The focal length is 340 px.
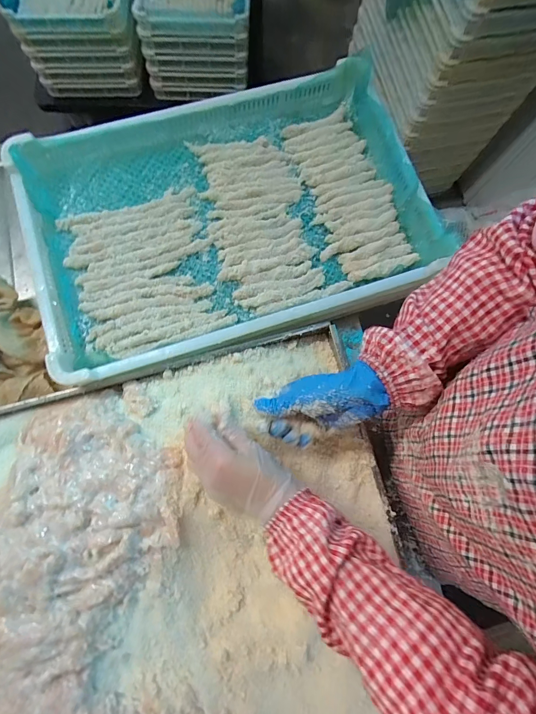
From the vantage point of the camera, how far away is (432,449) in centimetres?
32.9

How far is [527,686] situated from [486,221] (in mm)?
1959

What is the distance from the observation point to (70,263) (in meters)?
0.528

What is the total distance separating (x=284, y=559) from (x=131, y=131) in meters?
0.691

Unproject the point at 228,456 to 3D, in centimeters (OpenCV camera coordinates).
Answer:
(-4.1, 10.5, 35.7)

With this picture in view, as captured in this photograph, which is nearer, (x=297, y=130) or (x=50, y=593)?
(x=50, y=593)

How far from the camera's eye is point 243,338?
486 millimetres

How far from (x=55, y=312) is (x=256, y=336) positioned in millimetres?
291

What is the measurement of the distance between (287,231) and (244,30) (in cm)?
242.2

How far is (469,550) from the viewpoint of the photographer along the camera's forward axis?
297 millimetres

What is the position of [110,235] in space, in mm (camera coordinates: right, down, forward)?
(-248, -191, 542)

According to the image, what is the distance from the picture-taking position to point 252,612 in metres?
0.412

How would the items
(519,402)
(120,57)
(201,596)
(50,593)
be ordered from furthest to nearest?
(120,57) → (201,596) → (50,593) → (519,402)

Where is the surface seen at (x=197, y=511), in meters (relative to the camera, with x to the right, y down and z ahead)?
(-0.087, 0.191, 0.416)

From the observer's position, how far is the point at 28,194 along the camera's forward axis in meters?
0.525

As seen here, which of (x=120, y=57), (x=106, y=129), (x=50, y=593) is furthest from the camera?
(x=120, y=57)

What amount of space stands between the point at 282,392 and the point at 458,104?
77.11 inches

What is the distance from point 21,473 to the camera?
0.425 meters

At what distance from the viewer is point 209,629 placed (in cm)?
40.6

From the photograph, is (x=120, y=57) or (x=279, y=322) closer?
(x=279, y=322)

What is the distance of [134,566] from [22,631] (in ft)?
0.405

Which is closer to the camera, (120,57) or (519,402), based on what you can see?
(519,402)

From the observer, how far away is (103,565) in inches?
15.01
